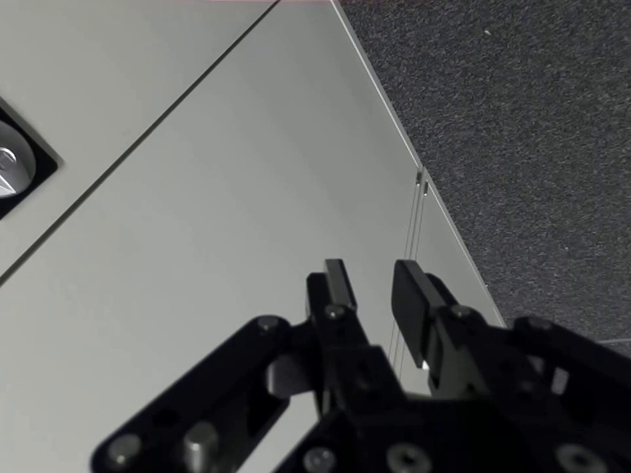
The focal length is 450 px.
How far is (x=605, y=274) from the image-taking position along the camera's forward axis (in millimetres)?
1493

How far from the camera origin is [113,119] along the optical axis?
48.0 centimetres

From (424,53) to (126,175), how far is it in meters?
0.939

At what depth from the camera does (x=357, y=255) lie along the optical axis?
883mm

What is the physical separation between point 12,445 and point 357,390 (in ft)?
1.203

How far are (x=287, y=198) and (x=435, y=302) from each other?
603mm

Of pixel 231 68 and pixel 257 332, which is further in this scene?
pixel 231 68

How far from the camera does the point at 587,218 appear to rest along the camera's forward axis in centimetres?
138.0

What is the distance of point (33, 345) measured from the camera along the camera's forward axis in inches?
14.13

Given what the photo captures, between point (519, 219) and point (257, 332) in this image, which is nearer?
point (257, 332)

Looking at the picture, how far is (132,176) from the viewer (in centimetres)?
48.3

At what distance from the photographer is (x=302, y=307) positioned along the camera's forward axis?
68.4 centimetres

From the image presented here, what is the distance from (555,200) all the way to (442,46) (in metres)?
0.569

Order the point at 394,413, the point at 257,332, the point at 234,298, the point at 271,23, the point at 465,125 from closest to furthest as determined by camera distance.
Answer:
the point at 394,413 < the point at 257,332 < the point at 234,298 < the point at 271,23 < the point at 465,125

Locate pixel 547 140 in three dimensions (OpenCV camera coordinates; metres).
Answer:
(0.617, -0.258, 1.255)

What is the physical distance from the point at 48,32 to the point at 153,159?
162mm

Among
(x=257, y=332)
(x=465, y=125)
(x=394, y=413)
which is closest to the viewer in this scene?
(x=394, y=413)

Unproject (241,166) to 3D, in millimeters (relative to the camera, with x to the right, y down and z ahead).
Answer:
(-108, -102, 648)

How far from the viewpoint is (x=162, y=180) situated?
0.516m

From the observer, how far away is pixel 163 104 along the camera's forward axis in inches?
21.63

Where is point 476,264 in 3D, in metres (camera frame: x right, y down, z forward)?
(0.549, 0.096, 1.591)

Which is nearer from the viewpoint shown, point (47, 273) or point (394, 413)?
point (394, 413)

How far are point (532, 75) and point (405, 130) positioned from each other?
33.5 cm
